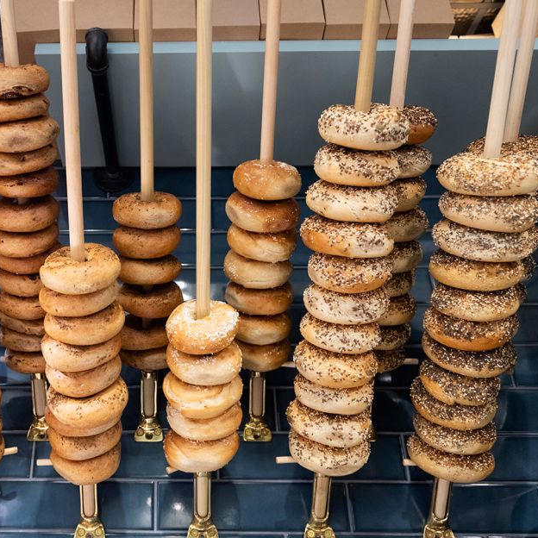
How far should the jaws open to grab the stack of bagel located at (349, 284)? About 11 cm.
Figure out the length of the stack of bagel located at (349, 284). About 40 cm.
